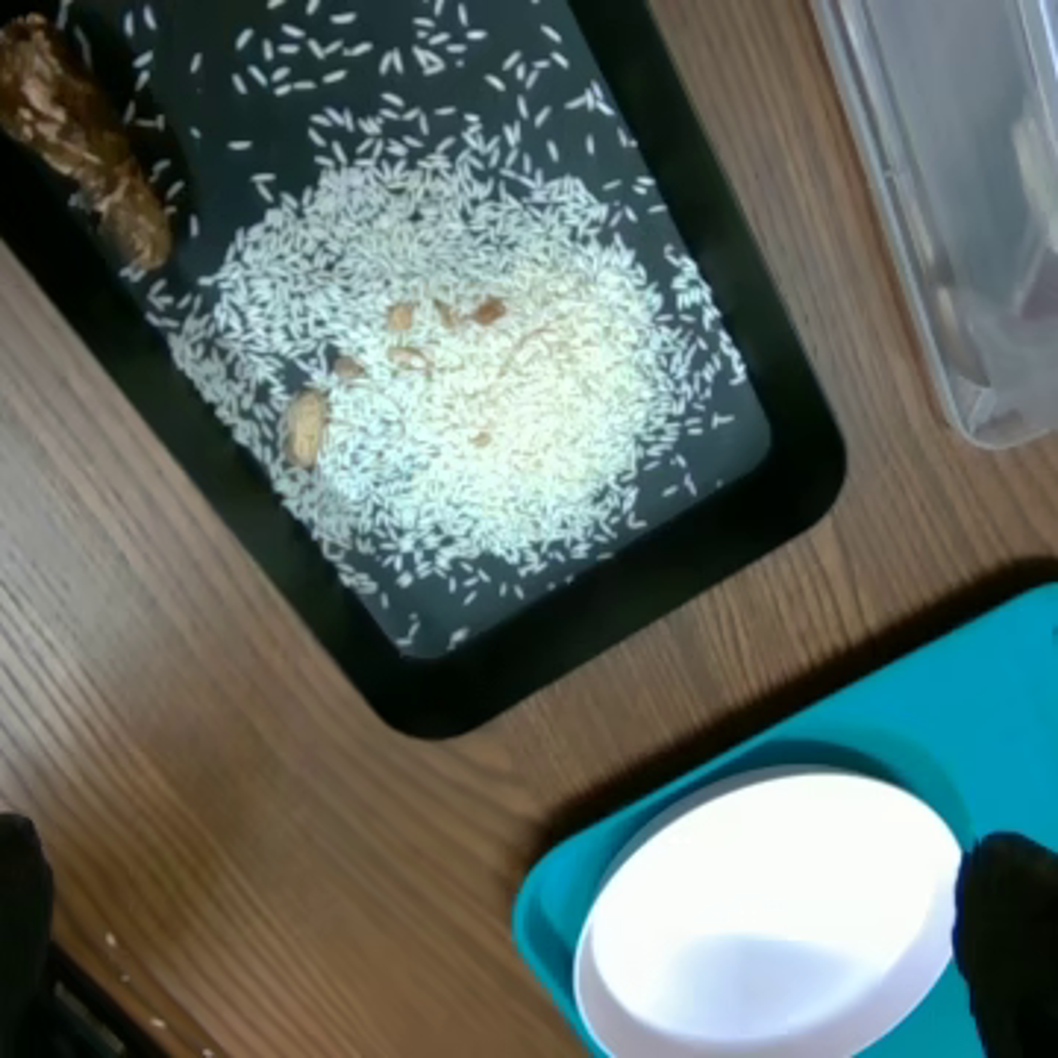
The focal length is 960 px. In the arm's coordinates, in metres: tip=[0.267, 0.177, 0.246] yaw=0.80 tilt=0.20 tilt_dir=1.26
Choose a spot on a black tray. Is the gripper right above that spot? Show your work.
Black tray: at (436, 695)
Spot straight below the gripper: (378, 372)
Error right in the picture ≈ 0.017 m
Error up in the picture ≈ -0.123 m
Picture right, in the arm's axes = (cos(yaw), sin(yaw)) = (cos(0.80), sin(0.80)) = (0.697, 0.717)
Picture up, in the arm's axes = (-sin(yaw), cos(yaw)) = (-0.717, 0.697)
Move = error right × picture right + error up × picture up = 0.017 × (0.697, 0.717) + (-0.123) × (-0.717, 0.697) = (0.100, -0.074) m
Target = tip + move = (0.267, 0.177) + (0.100, -0.074) = (0.367, 0.103) m
Length of the move = √(0.100² + (-0.074)²) = 0.124 m
Lined up (within 0.02 m)? 0.124 ≥ 0.02, so no
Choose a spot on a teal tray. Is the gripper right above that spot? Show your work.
Teal tray: at (1012, 721)
Spot straight below the gripper: (378, 372)
Error right in the picture ≈ 0.280 m
Error up in the picture ≈ -0.167 m
Picture right, in the arm's axes = (cos(yaw), sin(yaw)) = (cos(0.80), sin(0.80)) = (0.697, 0.717)
Picture up, in the arm's axes = (-sin(yaw), cos(yaw)) = (-0.717, 0.697)
Move = error right × picture right + error up × picture up = 0.280 × (0.697, 0.717) + (-0.167) × (-0.717, 0.697) = (0.315, 0.084) m
Target = tip + move = (0.267, 0.177) + (0.315, 0.084) = (0.582, 0.261) m
Length of the move = √(0.315² + 0.084²) = 0.326 m
Lined up (within 0.02 m)? 0.326 ≥ 0.02, so no
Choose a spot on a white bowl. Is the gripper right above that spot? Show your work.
White bowl: at (762, 950)
Spot straight below the gripper: (378, 372)
Error right in the picture ≈ 0.171 m
Error up in the picture ≈ -0.284 m
Picture right, in the arm's axes = (cos(yaw), sin(yaw)) = (cos(0.80), sin(0.80)) = (0.697, 0.717)
Picture up, in the arm's axes = (-sin(yaw), cos(yaw)) = (-0.717, 0.697)
Move = error right × picture right + error up × picture up = 0.171 × (0.697, 0.717) + (-0.284) × (-0.717, 0.697) = (0.323, -0.075) m
Target = tip + move = (0.267, 0.177) + (0.323, -0.075) = (0.590, 0.102) m
Length of the move = √(0.323² + (-0.075)²) = 0.332 m
Lined up (within 0.02 m)? 0.332 ≥ 0.02, so no
